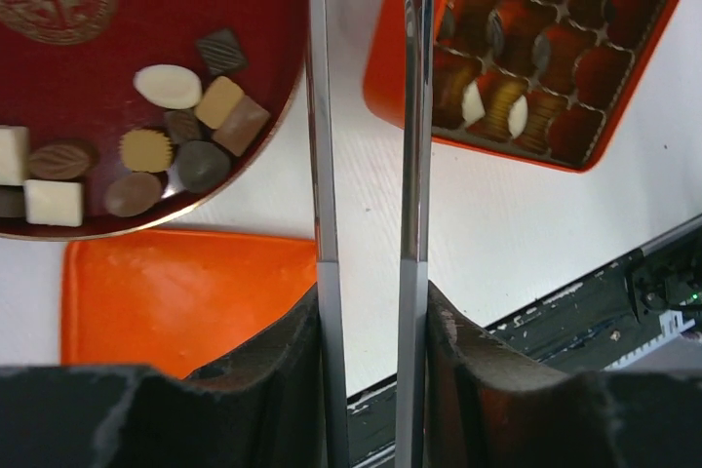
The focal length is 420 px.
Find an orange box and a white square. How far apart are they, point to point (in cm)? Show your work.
Orange box: at (555, 54), depth ≈ 30.3 cm
White square: at (53, 197), depth ≈ 25.5 cm
Difference in the image plane ≈ 34.4 cm
Depth difference = 30.3 − 25.5 = 4.8 cm
Total distance = √(difference in the image plane² + depth difference²) = √(34.4² + 4.8²) = 34.7 cm
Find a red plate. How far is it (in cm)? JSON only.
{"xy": [50, 87], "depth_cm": 25.5}
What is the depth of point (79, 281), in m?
0.286
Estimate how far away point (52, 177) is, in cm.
25.4
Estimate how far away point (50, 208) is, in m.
0.256
